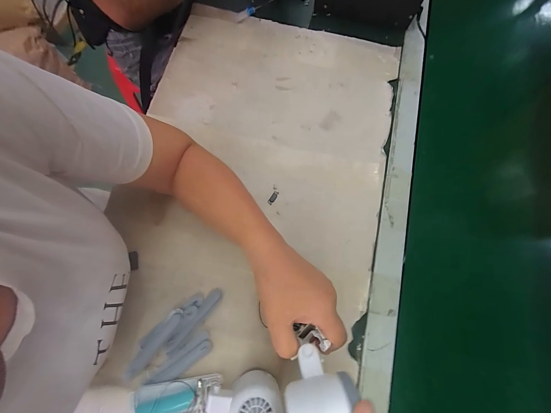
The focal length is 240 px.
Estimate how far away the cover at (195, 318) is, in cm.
32.7
